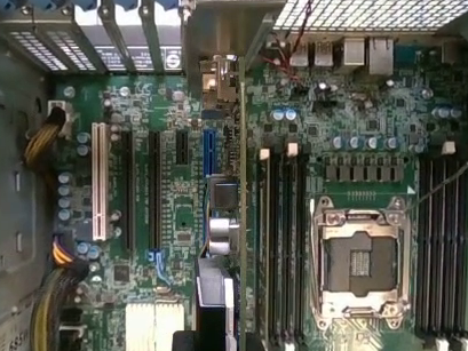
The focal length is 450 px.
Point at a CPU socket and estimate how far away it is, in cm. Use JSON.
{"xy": [361, 248], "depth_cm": 34.1}
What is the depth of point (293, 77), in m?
0.328
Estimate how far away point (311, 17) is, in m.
0.275
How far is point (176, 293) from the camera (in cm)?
34.5
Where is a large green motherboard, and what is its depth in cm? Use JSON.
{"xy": [361, 130], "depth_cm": 33.8}
